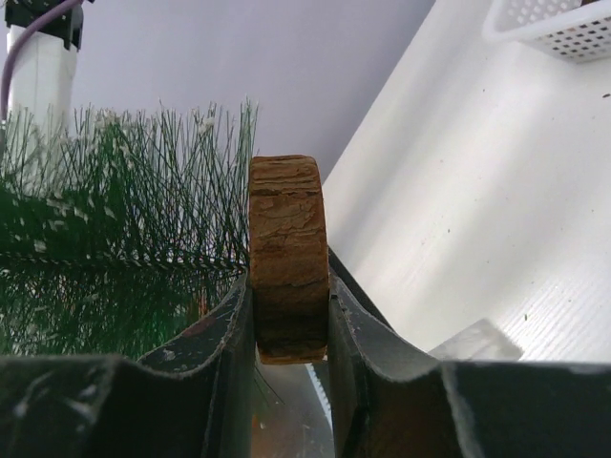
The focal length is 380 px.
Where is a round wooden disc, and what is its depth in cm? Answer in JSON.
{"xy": [289, 252], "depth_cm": 12.5}
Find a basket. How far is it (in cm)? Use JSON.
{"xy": [571, 32], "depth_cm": 35.0}
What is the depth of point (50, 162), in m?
0.155
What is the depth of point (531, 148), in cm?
41.7
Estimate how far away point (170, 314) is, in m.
0.160
